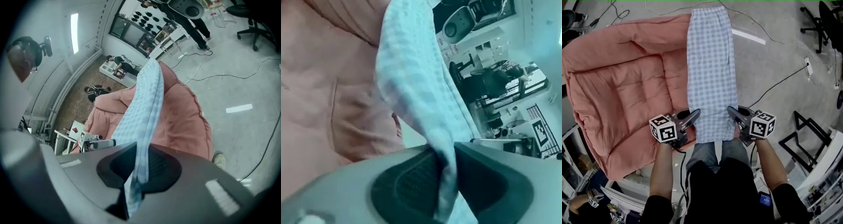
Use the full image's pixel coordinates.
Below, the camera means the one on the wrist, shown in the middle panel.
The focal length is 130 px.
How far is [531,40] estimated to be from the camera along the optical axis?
264.6 cm

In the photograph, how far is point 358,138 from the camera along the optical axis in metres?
0.239

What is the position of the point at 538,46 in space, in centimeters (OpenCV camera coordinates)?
(347.7, -182.2, 248.8)

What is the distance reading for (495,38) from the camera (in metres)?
2.621

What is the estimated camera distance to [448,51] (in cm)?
295.8

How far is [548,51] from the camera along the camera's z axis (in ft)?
7.096

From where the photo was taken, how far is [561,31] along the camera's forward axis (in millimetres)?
1108

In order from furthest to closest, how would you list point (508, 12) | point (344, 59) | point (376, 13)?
point (508, 12), point (344, 59), point (376, 13)

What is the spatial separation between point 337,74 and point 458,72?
5.877 feet

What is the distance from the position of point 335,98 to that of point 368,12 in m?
0.182

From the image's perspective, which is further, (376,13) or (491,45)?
(491,45)

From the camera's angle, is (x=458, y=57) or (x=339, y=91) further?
(x=458, y=57)

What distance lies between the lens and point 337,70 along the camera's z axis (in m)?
0.238

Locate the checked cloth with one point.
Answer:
(418, 63)

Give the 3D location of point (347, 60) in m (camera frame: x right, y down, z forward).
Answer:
(-0.163, -0.102, 0.247)

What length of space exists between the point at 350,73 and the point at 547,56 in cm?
441.5

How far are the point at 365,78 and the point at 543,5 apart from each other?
3875mm

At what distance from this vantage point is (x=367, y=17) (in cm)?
21.0
